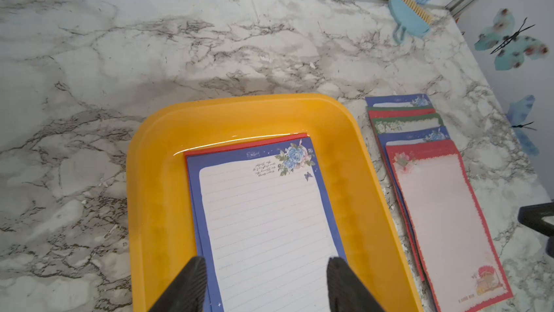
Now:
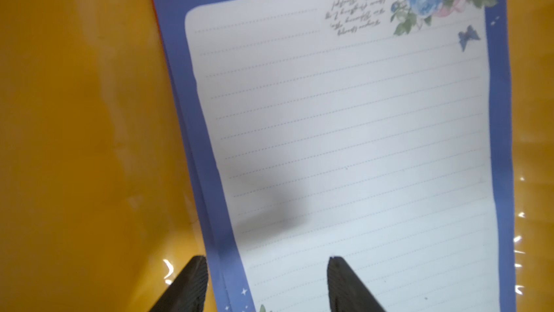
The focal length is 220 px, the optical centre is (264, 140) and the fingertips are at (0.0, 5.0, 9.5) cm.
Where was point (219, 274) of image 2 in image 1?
[207, 294]
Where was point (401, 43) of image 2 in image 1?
[283, 178]
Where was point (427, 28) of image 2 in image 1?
[292, 173]
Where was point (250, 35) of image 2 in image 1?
[224, 177]
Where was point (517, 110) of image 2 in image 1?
[333, 204]
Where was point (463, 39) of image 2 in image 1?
[306, 176]
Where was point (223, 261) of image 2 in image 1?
[209, 286]
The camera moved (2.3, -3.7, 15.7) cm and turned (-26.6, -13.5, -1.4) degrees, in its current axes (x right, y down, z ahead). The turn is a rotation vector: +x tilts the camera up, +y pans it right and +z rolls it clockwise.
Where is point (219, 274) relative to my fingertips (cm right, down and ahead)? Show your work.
Match in image 1: (207, 294)
Lens distortion: small
Corrected for the turn = (207, 294) rotated by (26.6, 13.5, 1.4) degrees = (264, 169)
Parallax in y = 169 - 274 = -105 px
Pixels from centre = 169 - 140 = 29 px
Depth = (focal length * move down - pixels from centre * move ahead) / parallax = (220 * (-3.7) - 29 * 15.7) / (-105) = (-814 - 455.3) / (-105) = -1269.3 / (-105) = 12.1 cm
Right of the camera: about -2.5 cm
Down from the camera: about 6.9 cm
From the fingertips = (right, down, depth) - fingertips = (-2.5, 6.9, 12.1) - (0.0, 5.0, 9.5) = (-2.5, 1.9, 2.6) cm
Would closing now pinch that exact spot? no
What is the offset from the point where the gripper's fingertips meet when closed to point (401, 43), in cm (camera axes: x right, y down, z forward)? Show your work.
Match in image 1: (283, 178)
Lens distortion: small
Corrected for the turn = (283, 178) rotated by (26.6, 13.5, 1.4) degrees = (340, 74)
Parallax in x = 340 - 401 = -61 px
Pixels from centre = 340 - 264 = 76 px
Depth = (focal length * move right - pixels from centre * move ahead) / parallax = (220 * 2.3 - 76 * 15.7) / (-61) = (506 - 1193.2) / (-61) = -687.2 / (-61) = 11.3 cm
Right of the camera: about 7.1 cm
Down from the camera: about -4.6 cm
From the fingertips = (right, down, depth) - fingertips = (7.1, -4.6, 11.3) - (0.0, 5.0, 9.5) = (7.1, -9.6, 1.8) cm
Would closing now pinch that exact spot? no
